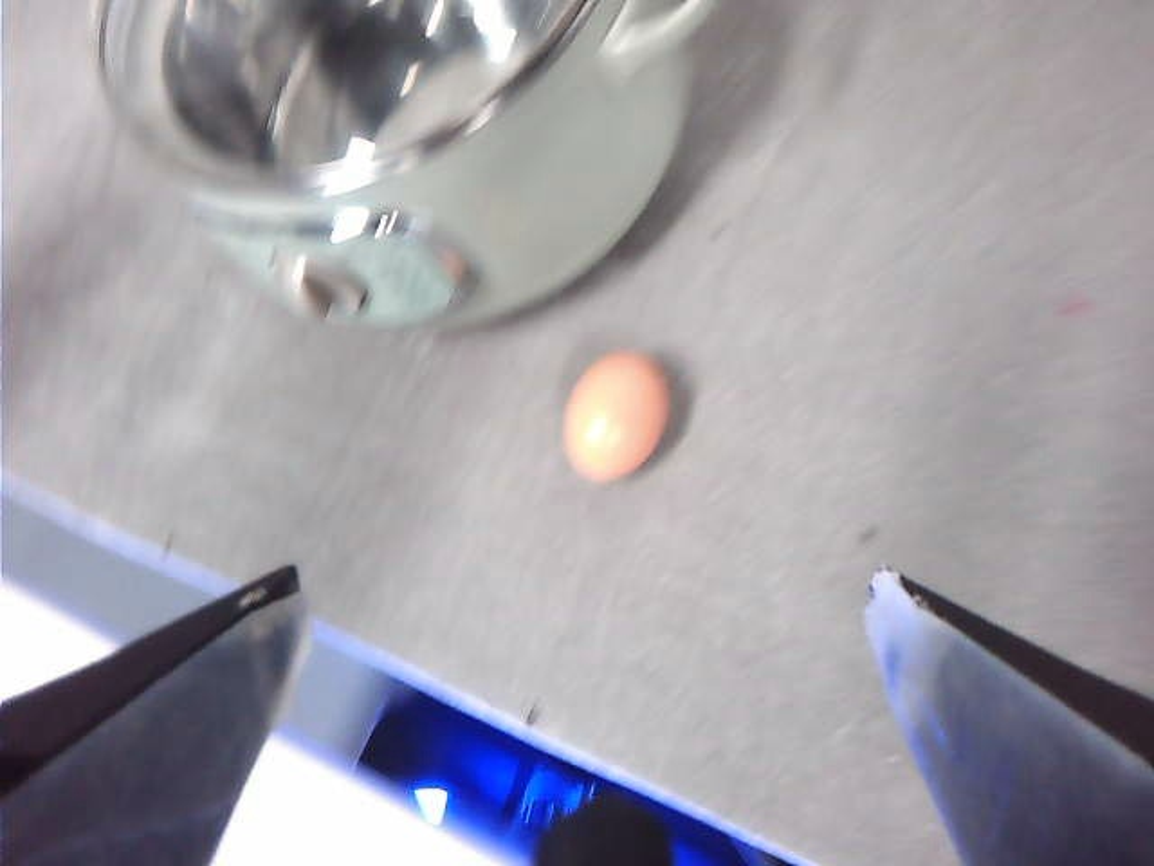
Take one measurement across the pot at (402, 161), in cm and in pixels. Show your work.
Actual size ≈ 21.2 cm
Opposite edges: (168, 162), (666, 162)
Size in the image = 666 - 168 = 498 px
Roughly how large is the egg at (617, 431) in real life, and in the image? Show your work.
Actual size ≈ 5.7 cm
Opposite edges: (617, 352), (617, 479)
Size in the image = 479 - 352 = 127 px
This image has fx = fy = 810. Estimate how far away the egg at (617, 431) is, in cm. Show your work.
Depth = focal length * actual size / size in the image = 810 * 5.7 / 127 = 36.4 cm
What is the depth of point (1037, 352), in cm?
34.6
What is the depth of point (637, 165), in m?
0.36
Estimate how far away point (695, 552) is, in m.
0.35
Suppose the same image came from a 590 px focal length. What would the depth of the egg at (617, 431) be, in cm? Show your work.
Depth = focal length * actual size / size in the image = 590 * 5.7 / 127 = 26.5 cm
